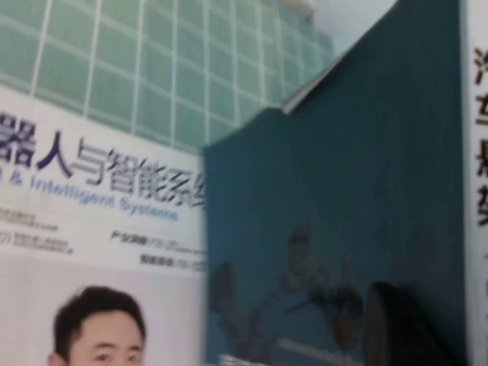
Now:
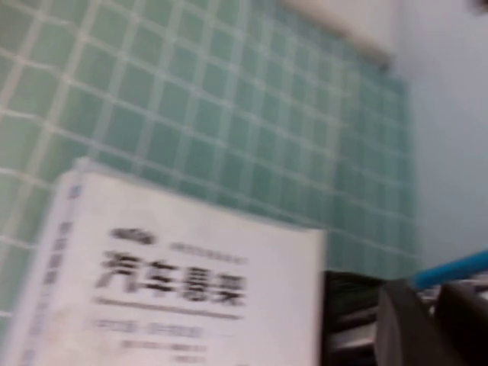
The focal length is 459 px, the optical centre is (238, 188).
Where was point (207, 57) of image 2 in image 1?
out of view
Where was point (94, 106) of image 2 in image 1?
out of view
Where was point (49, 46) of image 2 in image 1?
out of view
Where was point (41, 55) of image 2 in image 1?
out of view
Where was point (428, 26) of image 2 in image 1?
out of view
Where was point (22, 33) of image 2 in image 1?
out of view
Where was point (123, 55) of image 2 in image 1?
out of view
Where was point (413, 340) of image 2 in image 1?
on the gripper
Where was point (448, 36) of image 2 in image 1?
out of view
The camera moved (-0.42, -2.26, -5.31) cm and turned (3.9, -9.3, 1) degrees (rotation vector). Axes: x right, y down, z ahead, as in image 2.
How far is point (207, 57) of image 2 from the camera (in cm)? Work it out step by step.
In image 1: out of view, so can't triangulate
Depth ≈ 51.5 cm
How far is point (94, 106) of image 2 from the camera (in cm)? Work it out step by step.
In image 1: out of view, so can't triangulate
Depth ≈ 41.1 cm
